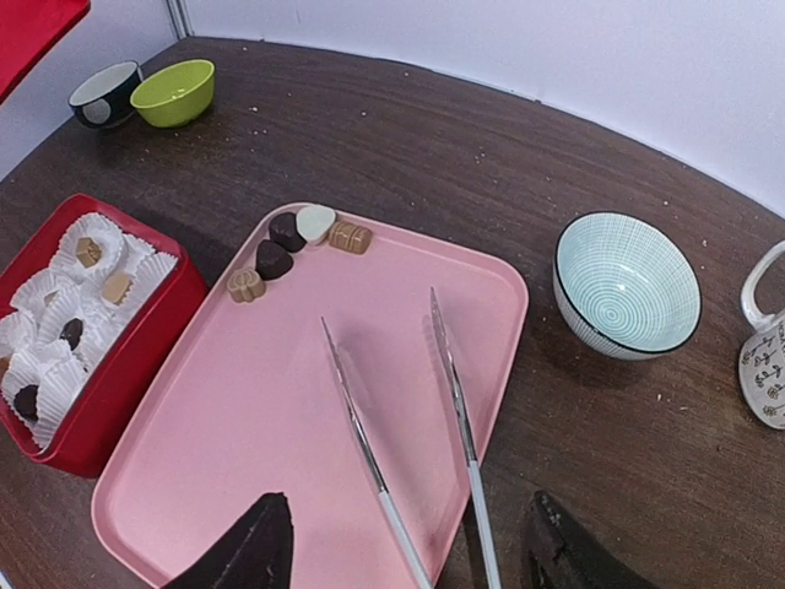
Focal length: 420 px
(1) How far do I shift left or right to line up with the pink tray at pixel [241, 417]?
Solution: 4.2 inches to the left to line up with the pink tray.
(2) How far do I shift left or right to line up with the striped teal bowl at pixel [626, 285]?
Solution: 6.7 inches to the right to line up with the striped teal bowl.
(3) How far do I shift left or right to line up with the red box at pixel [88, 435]?
Solution: 8.0 inches to the left to line up with the red box.
(4) How far do I shift left or right to line up with the chocolate at pixel [274, 260]?
Solution: 3.8 inches to the left to line up with the chocolate at pixel [274, 260].
(5) Does the TCP fall short of the striped teal bowl after 3 inches along its heading? Write 1 for yes and 0 for no.
Solution: 1
(6) So how far away from us is the chocolate at pixel [274, 260] in this picture?
Solution: It's 11.9 inches away.
